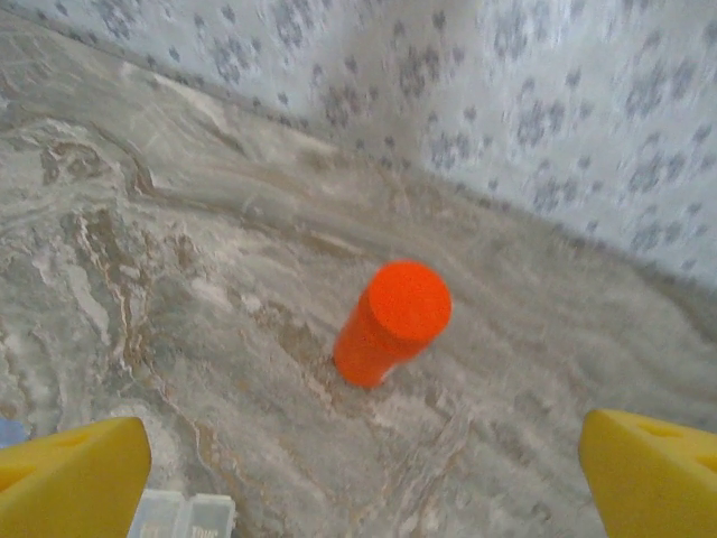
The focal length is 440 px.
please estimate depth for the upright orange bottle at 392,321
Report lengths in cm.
The camera is 24 cm from the upright orange bottle at 392,321.
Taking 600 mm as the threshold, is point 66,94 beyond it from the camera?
nope
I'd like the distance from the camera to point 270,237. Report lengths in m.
About 0.38 m.
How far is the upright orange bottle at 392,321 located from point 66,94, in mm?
Roughly 376 mm in a straight line.
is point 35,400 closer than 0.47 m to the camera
yep
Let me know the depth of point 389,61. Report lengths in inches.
I'd estimate 15 in.
